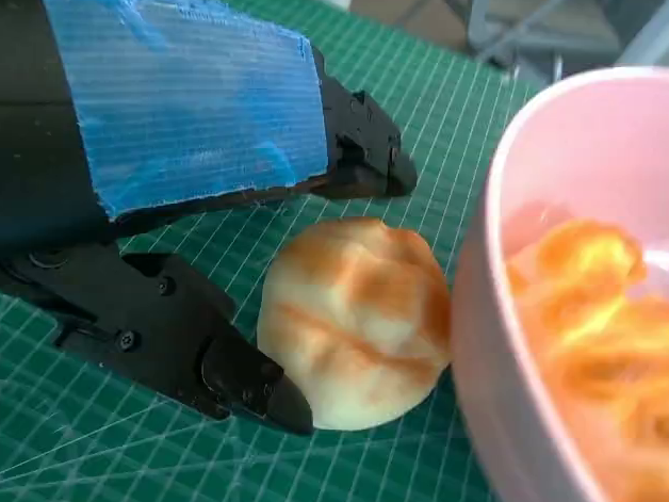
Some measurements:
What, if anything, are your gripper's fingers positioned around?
A round bread roll
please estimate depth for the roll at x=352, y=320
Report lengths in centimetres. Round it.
14 centimetres.
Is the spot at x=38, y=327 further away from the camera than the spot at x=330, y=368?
Yes.
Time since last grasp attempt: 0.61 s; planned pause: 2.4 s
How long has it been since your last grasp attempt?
0.61 s
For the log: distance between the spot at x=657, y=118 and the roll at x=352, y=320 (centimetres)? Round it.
14 centimetres.
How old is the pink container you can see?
I can't tell how old the pink container is from the photo.
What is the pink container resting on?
A green mat with grid lines
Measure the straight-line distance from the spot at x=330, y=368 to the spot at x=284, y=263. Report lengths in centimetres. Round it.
4 centimetres.
